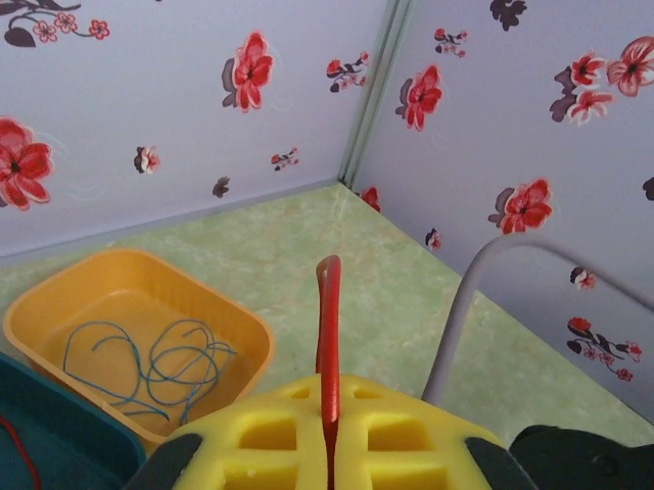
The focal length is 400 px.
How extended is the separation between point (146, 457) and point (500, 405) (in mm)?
416

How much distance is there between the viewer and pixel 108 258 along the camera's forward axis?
0.47 metres

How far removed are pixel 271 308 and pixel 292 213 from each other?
0.24m

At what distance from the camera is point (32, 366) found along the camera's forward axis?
1.194ft

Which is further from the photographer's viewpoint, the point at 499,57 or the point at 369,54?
the point at 369,54

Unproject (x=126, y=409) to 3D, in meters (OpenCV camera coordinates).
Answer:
(-0.198, 0.163, 0.393)

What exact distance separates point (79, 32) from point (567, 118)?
2.125 ft

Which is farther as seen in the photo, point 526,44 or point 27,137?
point 526,44

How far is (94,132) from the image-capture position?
511mm

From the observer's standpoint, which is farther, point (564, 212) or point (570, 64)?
point (564, 212)

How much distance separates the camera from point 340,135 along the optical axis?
32.90 inches

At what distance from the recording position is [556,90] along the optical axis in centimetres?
58.7

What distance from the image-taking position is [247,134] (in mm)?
676

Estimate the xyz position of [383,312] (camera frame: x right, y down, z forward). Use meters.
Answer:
(0.083, 0.101, 0.593)

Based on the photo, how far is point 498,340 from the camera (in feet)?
1.99

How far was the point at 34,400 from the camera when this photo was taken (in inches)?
13.80

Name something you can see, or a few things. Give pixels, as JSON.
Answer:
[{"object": "red cable", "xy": [327, 327]}, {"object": "blue cables", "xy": [152, 369]}]
